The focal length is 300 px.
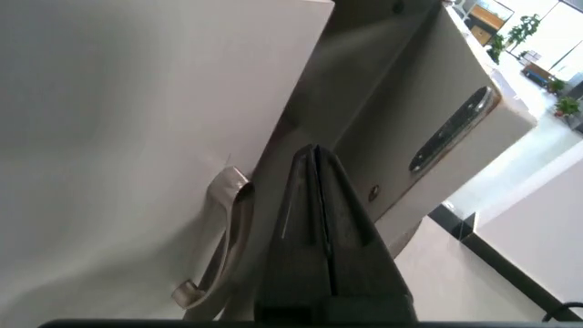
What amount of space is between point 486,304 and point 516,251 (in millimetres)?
291

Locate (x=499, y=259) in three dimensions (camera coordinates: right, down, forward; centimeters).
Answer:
(95.1, 40.1, 131.7)

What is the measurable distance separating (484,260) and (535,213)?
30.8 cm

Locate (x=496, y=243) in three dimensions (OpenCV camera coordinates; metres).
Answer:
(0.945, 0.333, 1.327)

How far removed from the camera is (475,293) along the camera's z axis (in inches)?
48.15

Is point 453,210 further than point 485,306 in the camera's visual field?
Yes

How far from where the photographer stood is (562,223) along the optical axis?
1164 mm

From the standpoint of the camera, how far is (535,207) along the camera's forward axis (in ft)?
3.950

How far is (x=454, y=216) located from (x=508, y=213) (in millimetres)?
301

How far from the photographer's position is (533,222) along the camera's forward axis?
1.222 m

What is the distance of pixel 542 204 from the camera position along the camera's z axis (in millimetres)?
1185

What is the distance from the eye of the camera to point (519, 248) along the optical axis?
4.186 ft

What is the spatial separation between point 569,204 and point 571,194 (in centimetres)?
4.2

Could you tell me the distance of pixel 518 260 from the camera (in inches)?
50.85

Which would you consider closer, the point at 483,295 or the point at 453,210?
the point at 483,295

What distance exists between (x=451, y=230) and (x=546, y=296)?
441 mm

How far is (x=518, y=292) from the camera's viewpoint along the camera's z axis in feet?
4.287

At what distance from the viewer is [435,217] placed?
1.490 m

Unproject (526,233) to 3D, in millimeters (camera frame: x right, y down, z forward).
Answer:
(1019, 270, 1246)

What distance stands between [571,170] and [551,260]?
39.4 cm
